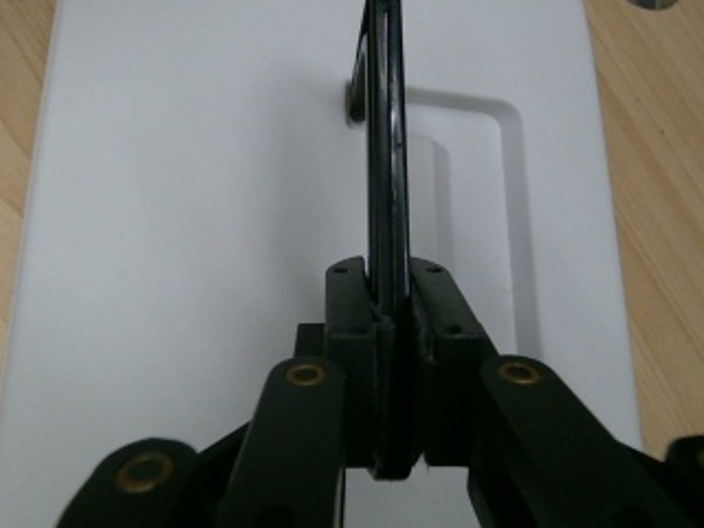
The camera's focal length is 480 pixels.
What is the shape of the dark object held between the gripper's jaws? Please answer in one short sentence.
It is long, thin and straight.

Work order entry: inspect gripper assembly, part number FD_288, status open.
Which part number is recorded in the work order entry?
Part number FD_288

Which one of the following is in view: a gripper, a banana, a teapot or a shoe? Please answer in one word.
Gripper

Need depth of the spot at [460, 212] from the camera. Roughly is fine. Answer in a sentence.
The spot at [460, 212] has a depth from the camera of 15 cm.

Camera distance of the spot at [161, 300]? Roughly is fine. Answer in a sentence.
The z-distance from the camera to the spot at [161, 300] is 12 cm.

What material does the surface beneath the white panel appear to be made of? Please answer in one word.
Wood

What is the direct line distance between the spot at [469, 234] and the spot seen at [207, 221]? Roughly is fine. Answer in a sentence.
The distance from the spot at [469, 234] to the spot seen at [207, 221] is 8 cm.

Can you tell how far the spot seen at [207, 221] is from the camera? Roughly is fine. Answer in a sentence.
The distance from the camera to the spot seen at [207, 221] is 13 cm.

